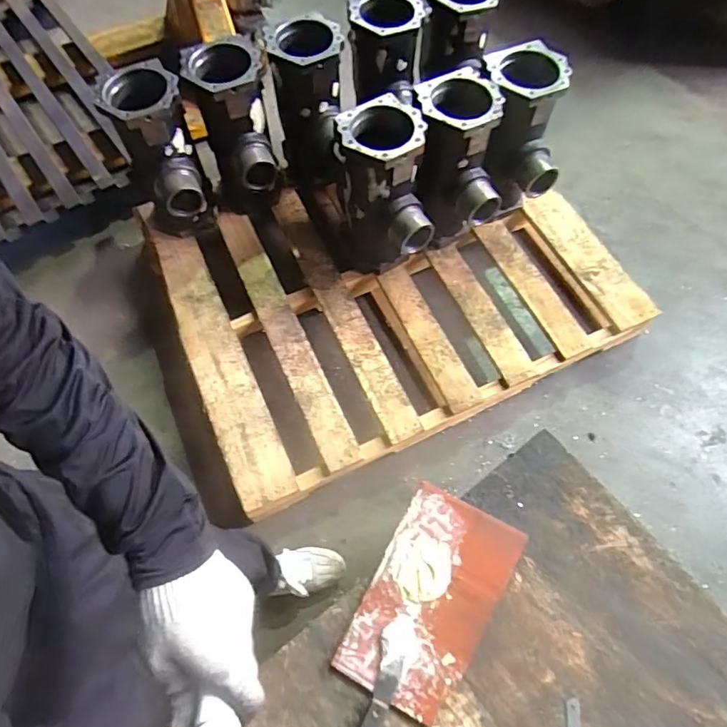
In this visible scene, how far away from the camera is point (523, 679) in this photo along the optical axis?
71.7 centimetres

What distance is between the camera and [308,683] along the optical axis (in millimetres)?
718

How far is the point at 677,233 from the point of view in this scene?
1.57m

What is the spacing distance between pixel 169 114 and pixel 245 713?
49.11 inches

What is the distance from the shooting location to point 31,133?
182.5 cm

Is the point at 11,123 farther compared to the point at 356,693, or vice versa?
the point at 11,123

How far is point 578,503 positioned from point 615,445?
0.64m

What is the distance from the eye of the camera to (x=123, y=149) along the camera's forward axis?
169.2 cm

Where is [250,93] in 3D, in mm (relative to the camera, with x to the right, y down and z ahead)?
(-275, -655, 1257)

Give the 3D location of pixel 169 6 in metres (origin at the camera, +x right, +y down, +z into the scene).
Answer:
(-0.745, -1.368, 1.990)

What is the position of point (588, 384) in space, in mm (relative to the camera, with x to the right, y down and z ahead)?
(622, 58, 1432)

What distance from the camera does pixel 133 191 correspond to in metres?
1.67

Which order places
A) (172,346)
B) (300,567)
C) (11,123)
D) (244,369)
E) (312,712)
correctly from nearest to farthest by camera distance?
(312,712) < (300,567) < (244,369) < (172,346) < (11,123)

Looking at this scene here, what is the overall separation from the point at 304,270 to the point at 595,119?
110.1 cm

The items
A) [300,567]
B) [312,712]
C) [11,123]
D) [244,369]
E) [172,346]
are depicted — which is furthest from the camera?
[11,123]

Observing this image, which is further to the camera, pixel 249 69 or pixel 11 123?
pixel 11 123

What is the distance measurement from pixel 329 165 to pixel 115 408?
50.74 inches

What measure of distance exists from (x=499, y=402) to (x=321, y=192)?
0.86 metres

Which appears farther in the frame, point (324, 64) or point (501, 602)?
point (324, 64)

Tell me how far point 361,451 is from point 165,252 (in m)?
0.81

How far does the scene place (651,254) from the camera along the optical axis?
1558 millimetres

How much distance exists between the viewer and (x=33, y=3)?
2110mm

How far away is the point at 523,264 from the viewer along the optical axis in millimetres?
1452
